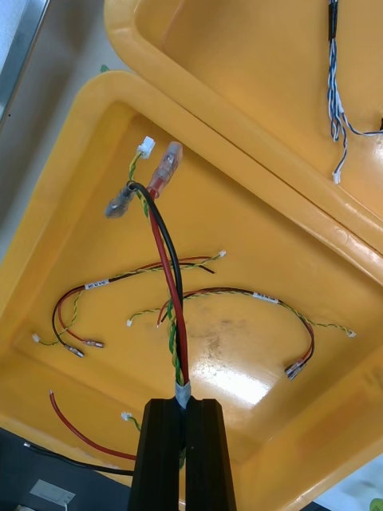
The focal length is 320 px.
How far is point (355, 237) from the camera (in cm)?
19.0
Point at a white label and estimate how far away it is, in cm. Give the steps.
Pixel: (41, 489)
Edges: (35, 486), (70, 501)
Apparent size = √((70 - 35)² + (501 - 486)²) = 38 px
True size ≈ 20.0 cm
Depth = focal length × true size / apparent size = 320 × 20.0 / 38 = 168.4 cm
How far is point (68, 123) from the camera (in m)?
0.170
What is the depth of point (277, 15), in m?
0.199
